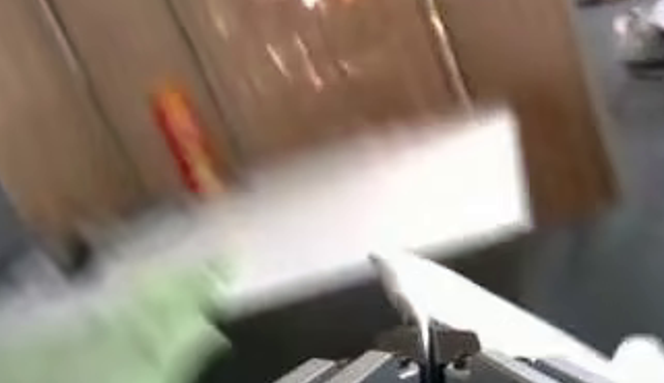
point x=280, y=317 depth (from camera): 0.7 m
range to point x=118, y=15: 1.4 m
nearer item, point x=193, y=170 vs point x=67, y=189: point x=193, y=170
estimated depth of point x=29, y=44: 1.5 m
